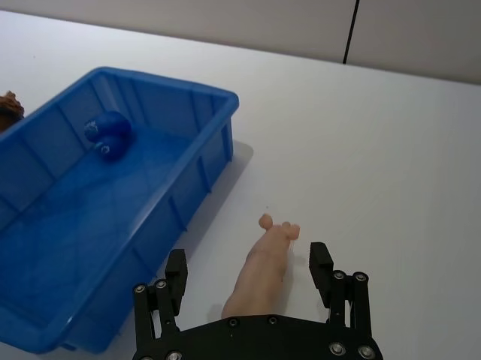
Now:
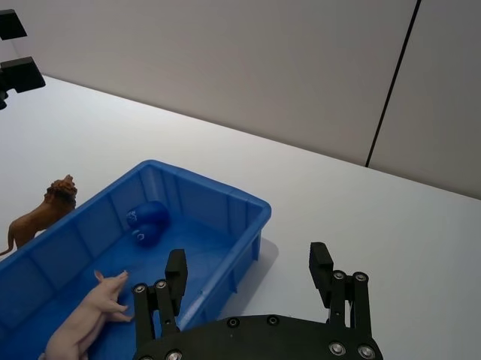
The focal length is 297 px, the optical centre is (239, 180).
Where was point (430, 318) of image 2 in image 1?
[409, 194]
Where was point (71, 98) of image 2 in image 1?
[9, 25]
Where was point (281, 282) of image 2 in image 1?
[257, 178]
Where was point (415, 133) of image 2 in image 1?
[394, 14]
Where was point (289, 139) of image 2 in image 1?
[260, 44]
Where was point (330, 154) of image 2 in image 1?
[304, 56]
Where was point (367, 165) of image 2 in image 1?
[344, 61]
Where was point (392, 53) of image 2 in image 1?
out of view
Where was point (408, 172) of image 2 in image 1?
[387, 64]
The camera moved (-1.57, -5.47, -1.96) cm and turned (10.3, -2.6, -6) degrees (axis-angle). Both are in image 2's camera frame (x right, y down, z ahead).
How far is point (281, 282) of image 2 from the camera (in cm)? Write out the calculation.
Same point in image 1: (257, 178)
Lens distortion: small
Without the rotation = (257, 178) rotated by (-10.3, 2.6, 6) degrees = (268, 235)
Shift in y = 235 − 282 = -47 px
Pixels from centre = 235 − 180 = 55 px
Depth = (focal length × move down − pixels from centre × move ahead) ÷ shift = (297 × (-5.47) − 55 × (-1.96)) ÷ (-47) = (-1624.59 − (-107.8)) ÷ (-47) = -1516.79 ÷ (-47) = 32.3 cm
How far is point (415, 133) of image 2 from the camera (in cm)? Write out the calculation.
Same point in image 1: (394, 14)
Lens distortion: small
Without the rotation = (394, 14) rotated by (-10.3, 2.6, 6) degrees = (412, 91)
Shift in y = 91 − 133 = -42 px
Pixels from centre = 91 − 180 = -89 px
Depth = (focal length × move down − pixels from centre × move ahead) ÷ shift = (297 × (-5.47) − (-89) × (-1.96)) ÷ (-42) = (-1624.59 − 174.44) ÷ (-42) = -1799.03 ÷ (-42) = 42.8 cm
